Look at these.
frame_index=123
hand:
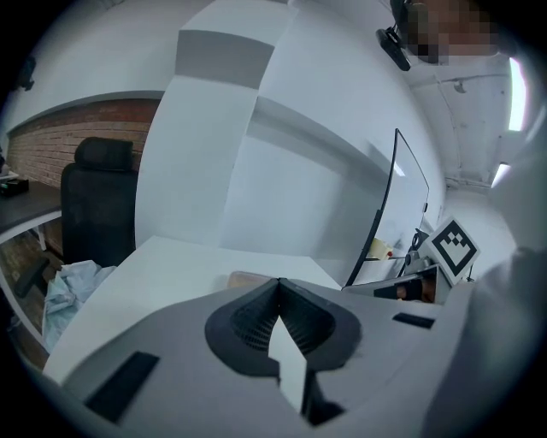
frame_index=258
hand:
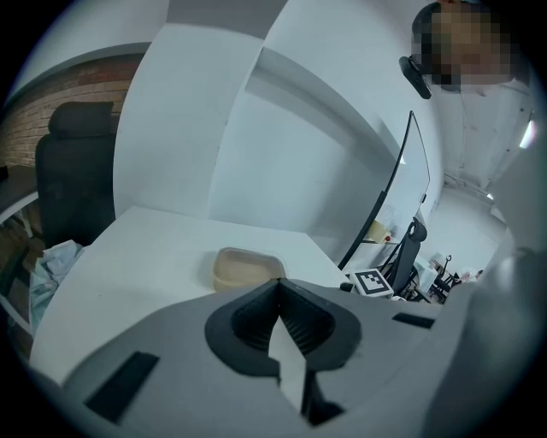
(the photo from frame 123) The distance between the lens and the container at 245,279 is 13.3 in.
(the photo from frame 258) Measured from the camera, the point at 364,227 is 26.5 in away.
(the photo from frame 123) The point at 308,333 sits 2.5 in from the camera.
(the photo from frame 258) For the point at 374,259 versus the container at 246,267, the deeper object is the point at 374,259.
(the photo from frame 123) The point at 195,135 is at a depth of 16.2 in.
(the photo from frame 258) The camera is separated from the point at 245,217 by 29.2 in.
